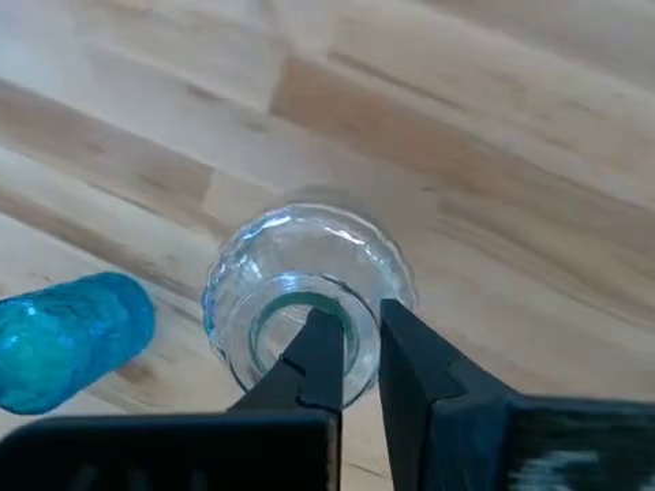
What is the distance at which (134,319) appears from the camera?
0.277 m

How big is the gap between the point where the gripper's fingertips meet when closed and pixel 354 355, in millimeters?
15

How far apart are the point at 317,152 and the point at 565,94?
0.146 meters

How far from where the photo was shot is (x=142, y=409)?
308mm

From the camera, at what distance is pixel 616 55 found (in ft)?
0.816

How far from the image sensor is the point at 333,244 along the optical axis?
11.4 cm

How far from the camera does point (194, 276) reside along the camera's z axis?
11.50 inches

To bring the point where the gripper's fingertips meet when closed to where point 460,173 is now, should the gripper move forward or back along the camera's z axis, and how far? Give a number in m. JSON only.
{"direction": "forward", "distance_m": 0.156}

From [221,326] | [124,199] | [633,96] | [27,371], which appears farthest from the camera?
[124,199]

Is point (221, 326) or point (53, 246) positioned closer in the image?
point (221, 326)

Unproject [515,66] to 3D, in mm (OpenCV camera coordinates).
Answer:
(107, -103, 255)

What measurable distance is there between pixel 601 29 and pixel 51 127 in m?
0.344

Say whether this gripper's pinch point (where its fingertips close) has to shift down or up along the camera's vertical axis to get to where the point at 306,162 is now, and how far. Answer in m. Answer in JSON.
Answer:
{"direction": "up", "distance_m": 0.070}

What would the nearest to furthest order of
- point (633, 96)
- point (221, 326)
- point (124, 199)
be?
point (221, 326) → point (633, 96) → point (124, 199)

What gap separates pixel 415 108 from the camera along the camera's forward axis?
0.264 m

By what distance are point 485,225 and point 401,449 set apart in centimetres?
21.3

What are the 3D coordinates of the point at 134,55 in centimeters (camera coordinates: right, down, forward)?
(-12.4, -12.3, 28.0)

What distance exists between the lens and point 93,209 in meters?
0.295

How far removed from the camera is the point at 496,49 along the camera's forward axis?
255 mm

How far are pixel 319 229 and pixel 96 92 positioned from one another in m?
0.247

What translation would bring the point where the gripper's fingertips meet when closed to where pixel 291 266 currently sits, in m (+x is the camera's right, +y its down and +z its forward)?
(-0.016, -0.013, 0.001)

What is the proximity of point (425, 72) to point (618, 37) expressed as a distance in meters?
0.106

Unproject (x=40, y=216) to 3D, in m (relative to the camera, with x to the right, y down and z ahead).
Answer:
(-0.200, -0.020, 0.300)

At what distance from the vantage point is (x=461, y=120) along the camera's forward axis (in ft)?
0.860

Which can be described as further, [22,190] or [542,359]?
[22,190]

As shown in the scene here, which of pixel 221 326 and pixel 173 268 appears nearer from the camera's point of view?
pixel 221 326

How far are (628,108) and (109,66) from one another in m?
0.315
